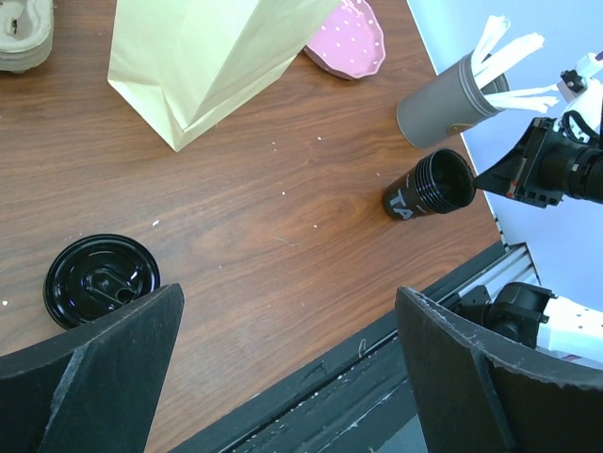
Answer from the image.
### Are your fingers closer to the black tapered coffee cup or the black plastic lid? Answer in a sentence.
Between the black tapered coffee cup and the black plastic lid, the closer to the fingers is the black plastic lid.

